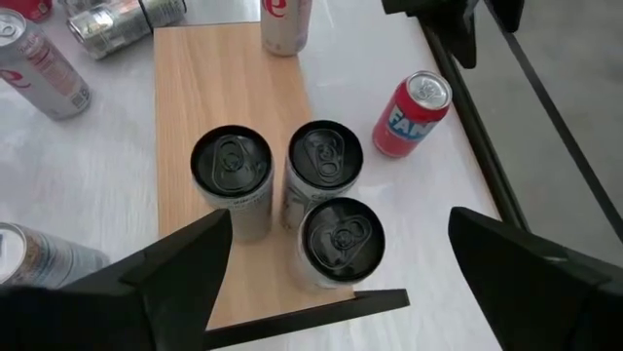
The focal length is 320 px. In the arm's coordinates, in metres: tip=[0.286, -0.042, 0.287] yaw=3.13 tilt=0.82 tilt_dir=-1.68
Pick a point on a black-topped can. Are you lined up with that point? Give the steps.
Black-topped can: at (232, 167)
Spot straight below the gripper: (311, 274)
Offset right in the picture ≈ -0.056 m
Offset up in the picture ≈ 0.067 m
Picture right, in the arm's axes = (cos(yaw), sin(yaw)) = (cos(3.13), sin(3.13)) = (-1.000, 0.012)
Picture up, in the arm's axes = (-sin(yaw), cos(yaw)) = (-0.012, -1.000)
Move = offset right · picture right + offset up · picture up = -0.056 · (-1.000, 0.012) + 0.067 · (-0.012, -1.000) = (0.055, -0.068) m
New position = tip + move = (0.286, -0.042) + (0.055, -0.068) = (0.341, -0.110) m
Distance to move = √(0.055² + (-0.068)²) = 0.087 m
Lined up (within 0.02 m)? 0.087 ≥ 0.02, so no
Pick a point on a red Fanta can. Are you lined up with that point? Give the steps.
Red Fanta can: at (419, 105)
Spot straight below the gripper: (311, 274)
Offset right in the picture ≈ 0.128 m
Offset up in the picture ≈ 0.193 m
Picture right, in the arm's axes = (cos(yaw), sin(yaw)) = (cos(3.13), sin(3.13)) = (-1.000, 0.012)
Picture up, in the arm's axes = (-sin(yaw), cos(yaw)) = (-0.012, -1.000)
Move = offset right · picture right + offset up · picture up = 0.128 · (-1.000, 0.012) + 0.193 · (-0.012, -1.000) = (-0.130, -0.191) m
New position = tip + move = (0.286, -0.042) + (-0.130, -0.191) = (0.156, -0.233) m
Distance to move = √((-0.130)² + (-0.191)²) = 0.231 m
Lined up (within 0.02 m)? 0.231 ≥ 0.02, so no
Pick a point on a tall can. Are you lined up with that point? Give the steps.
Tall can: at (37, 71)
Spot straight below the gripper: (311, 274)
Offset right in the picture ≈ -0.297 m
Offset up in the picture ≈ 0.224 m
Picture right, in the arm's axes = (cos(yaw), sin(yaw)) = (cos(3.13), sin(3.13)) = (-1.000, 0.012)
Picture up, in the arm's axes = (-sin(yaw), cos(yaw)) = (-0.012, -1.000)
Move = offset right · picture right + offset up · picture up = -0.297 · (-1.000, 0.012) + 0.224 · (-0.012, -1.000) = (0.294, -0.228) m
New position = tip + move = (0.286, -0.042) + (0.294, -0.228) = (0.580, -0.270) m
Distance to move = √(0.294² + (-0.228)²) = 0.372 m
Lined up (within 0.02 m)? 0.372 ≥ 0.02, so no
